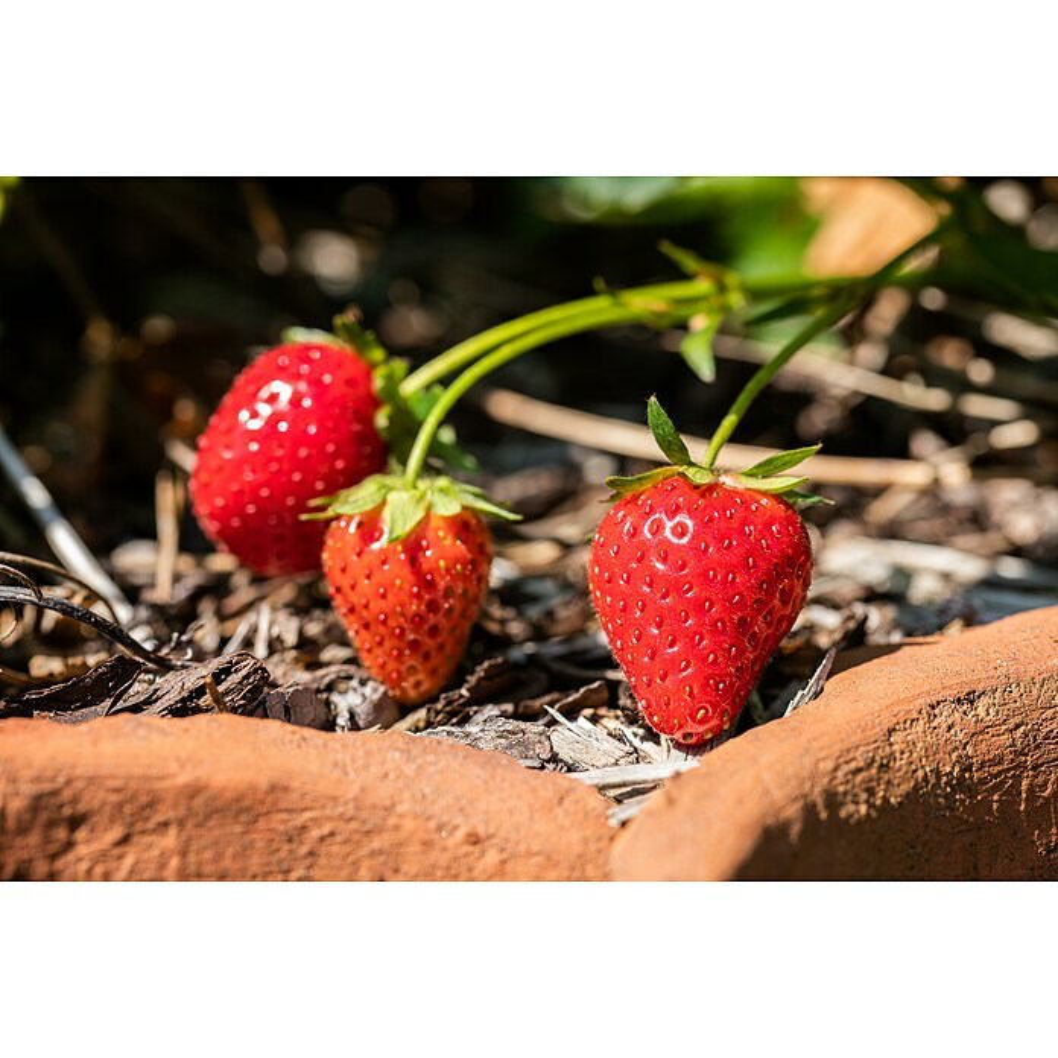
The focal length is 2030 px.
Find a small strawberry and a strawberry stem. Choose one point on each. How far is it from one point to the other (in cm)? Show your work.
Small strawberry: pixel (698, 584), depth ≈ 24.7 cm
Strawberry stem: pixel (558, 315), depth ≈ 29.7 cm
Offset across the image ≈ 4.1 cm
Depth offset = 29.7 - 24.7 = 5.0 cm
Total distance = √(offset across the image² + depth offset²) = √(4.1² + 5.0²) = 6.5 cm
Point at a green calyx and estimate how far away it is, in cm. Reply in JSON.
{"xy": [707, 475], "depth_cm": 25.2}
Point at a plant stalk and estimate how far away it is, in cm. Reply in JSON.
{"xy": [532, 342], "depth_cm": 29.5}
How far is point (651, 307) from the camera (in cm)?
30.8
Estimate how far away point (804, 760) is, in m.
0.230
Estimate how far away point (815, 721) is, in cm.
23.9
